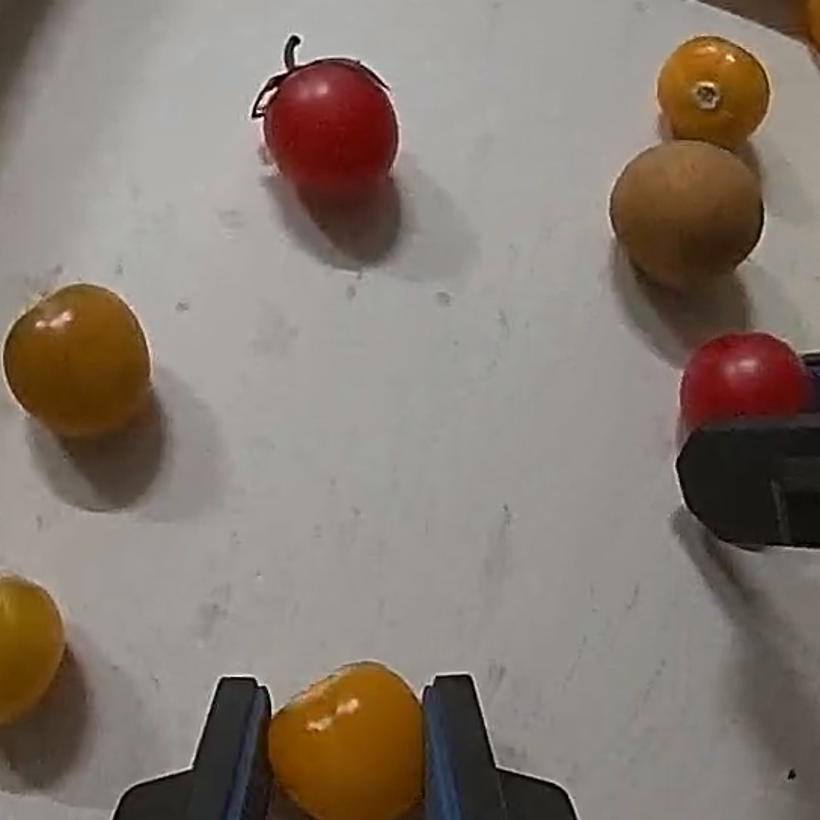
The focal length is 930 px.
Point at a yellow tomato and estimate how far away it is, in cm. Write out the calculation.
Position in the image: (342, 745)
Endpoints: (283, 787), (421, 718)
Size in the image = sqrt((421 - 283)^2 + (787 - 718)^2) = 154 px
Actual size ≈ 2.0 cm
Distance from the camera = focal length * actual size / size in the image = 930 * 2.0 / 154 = 12.1 cm
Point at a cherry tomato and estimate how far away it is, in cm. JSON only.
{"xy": [326, 113], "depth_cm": 14.0}
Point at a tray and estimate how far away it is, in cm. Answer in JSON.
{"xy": [410, 446], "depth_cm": 14.5}
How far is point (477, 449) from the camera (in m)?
0.146
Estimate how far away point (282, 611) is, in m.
0.135
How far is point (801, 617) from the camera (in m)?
0.145
